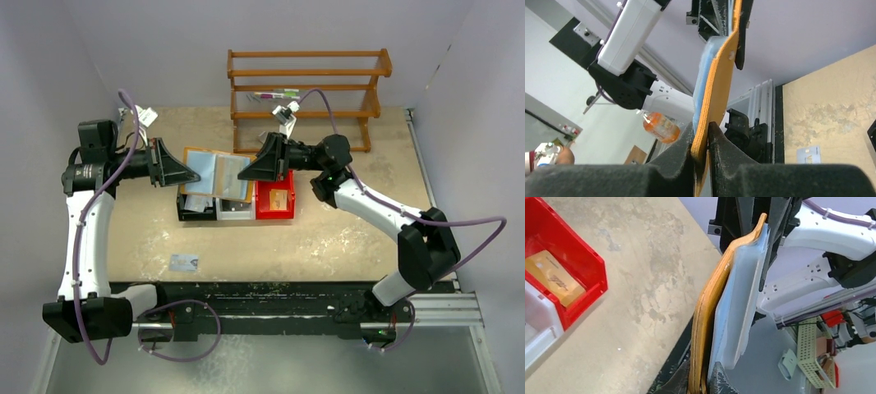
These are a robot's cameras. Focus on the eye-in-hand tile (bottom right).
fingertips to the tan card at <551, 276>, forward component along the tool axis only? Use mm. No need to be exact. Use a full sentence.

The fingertips would come level with the tan card at <551, 276> after a forward move of 274 mm.

How far does the red bin at <581, 262> sit from the gripper fingertips? Use mm. No need to be exact. Use a full sentence.

The red bin at <581, 262> is located 397 mm from the end effector's fingertips.

How far do the fingertips need to slide left or right to match up with the tan card at <551, 276>? Use mm. No need to be exact. Use a full sentence.

Measured sideways from the fingers, the position of the tan card at <551, 276> is 273 mm left.

